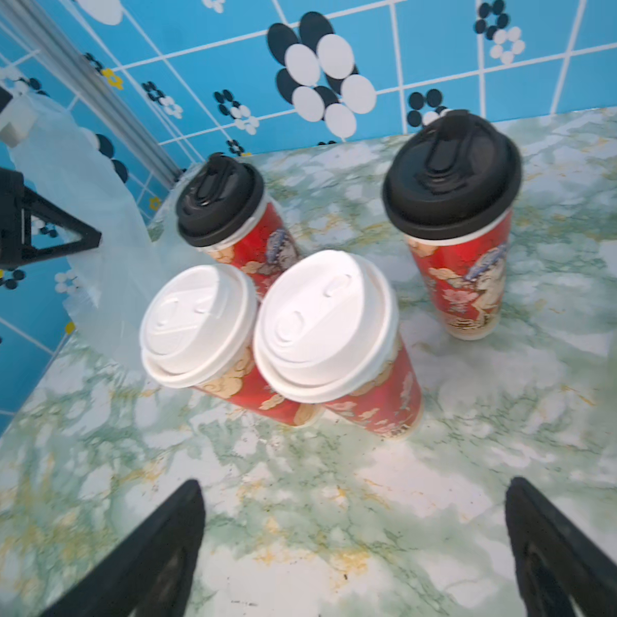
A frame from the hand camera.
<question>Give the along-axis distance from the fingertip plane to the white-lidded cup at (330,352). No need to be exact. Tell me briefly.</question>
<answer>Looks like 8 cm.</answer>
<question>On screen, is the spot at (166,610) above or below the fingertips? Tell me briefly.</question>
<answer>In the frame, the spot at (166,610) is below the fingertips.</answer>
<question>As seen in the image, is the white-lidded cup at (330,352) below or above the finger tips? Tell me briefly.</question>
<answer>In the image, the white-lidded cup at (330,352) is above the finger tips.</answer>
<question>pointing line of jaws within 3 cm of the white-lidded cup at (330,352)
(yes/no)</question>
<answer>Yes</answer>
